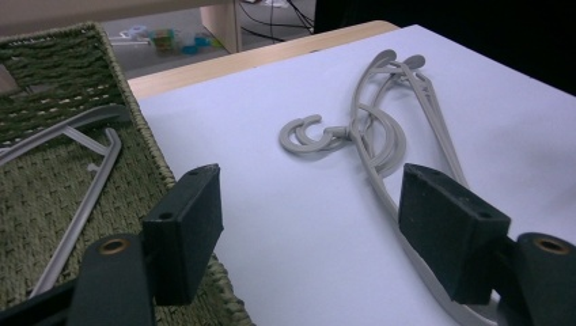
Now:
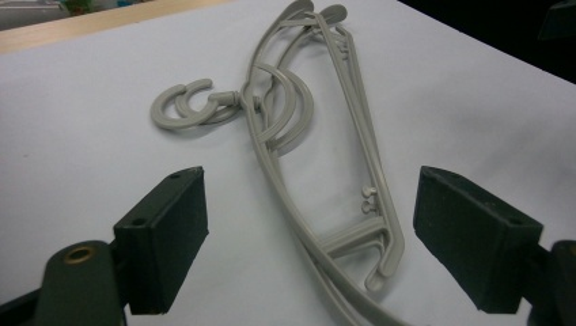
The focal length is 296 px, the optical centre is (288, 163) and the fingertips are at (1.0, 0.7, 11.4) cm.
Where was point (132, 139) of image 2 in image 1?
[268, 159]
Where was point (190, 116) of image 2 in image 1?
[310, 144]
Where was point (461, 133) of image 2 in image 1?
[535, 169]
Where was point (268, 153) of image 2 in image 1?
[377, 175]
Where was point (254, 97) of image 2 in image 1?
[359, 131]
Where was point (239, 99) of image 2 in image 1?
[349, 132]
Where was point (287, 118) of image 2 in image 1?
[386, 148]
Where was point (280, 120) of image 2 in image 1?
[384, 149]
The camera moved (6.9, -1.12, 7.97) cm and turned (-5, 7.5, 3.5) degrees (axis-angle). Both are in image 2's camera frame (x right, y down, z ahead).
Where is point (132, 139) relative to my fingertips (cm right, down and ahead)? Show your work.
Same point in image 1: (268, 159)
Lens distortion: small
Corrected for the turn = (268, 159) rotated by (5, -7.5, -3.5) degrees = (227, 135)
Parallax in x = 227 - 132 = 95 px
Pixels from centre = 227 - 288 = -61 px
Depth = (focal length · move right - pixels from centre · move ahead) / parallax = (296 · 6.9 - (-61) · 7.97) / 95 = (2042.4 - (-486.17)) / 95 = 2528.57 / 95 = 26.6 cm
Right of the camera = (x - centre x) · depth / focal length = (132 - 288) · 26.6 / 296 = -14.0 cm
Down from the camera = (y - centre y) · depth / focal length = (139 - 163) · 26.6 / 296 = -2.2 cm
From the fingertips = (right, down, depth) - fingertips = (-14.0, -2.2, 26.6) - (1.0, 0.7, 11.4) = (-15.0, -2.9, 15.2) cm
Is that point where the fingertips would close? no
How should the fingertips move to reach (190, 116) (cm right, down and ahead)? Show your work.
Same point in image 1: (310, 144)
Lens distortion: small
Corrected for the turn = (310, 144) rotated by (5, -7.5, -3.5) degrees = (269, 118)
Parallax in x = 269 - 190 = 79 px
Pixels from centre = 269 - 288 = -19 px
Depth = (focal length · move right - pixels from centre · move ahead) / parallax = (296 · 6.9 - (-19) · 7.97) / 79 = (2042.4 - (-151.43)) / 79 = 2193.83 / 79 = 27.8 cm
Right of the camera = (x - centre x) · depth / focal length = (190 - 288) · 27.8 / 296 = -9.2 cm
Down from the camera = (y - centre y) · depth / focal length = (116 - 163) · 27.8 / 296 = -4.4 cm
From the fingertips = (right, down, depth) - fingertips = (-9.2, -4.4, 27.8) - (1.0, 0.7, 11.4) = (-10.2, -5.1, 16.4) cm
Is that point where the fingertips would close? no
